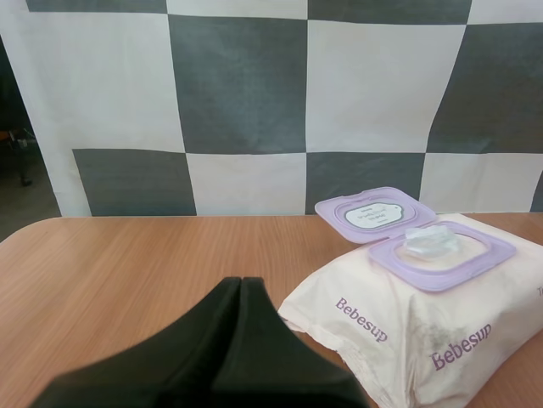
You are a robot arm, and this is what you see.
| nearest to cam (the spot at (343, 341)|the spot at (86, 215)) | spot at (343, 341) |
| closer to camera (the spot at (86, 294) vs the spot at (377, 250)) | spot at (377, 250) |
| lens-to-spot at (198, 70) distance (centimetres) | 38.5 |
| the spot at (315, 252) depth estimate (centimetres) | 38.4 |
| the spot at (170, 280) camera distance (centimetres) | 34.9 |
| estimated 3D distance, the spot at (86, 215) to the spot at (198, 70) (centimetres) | 27.2 |
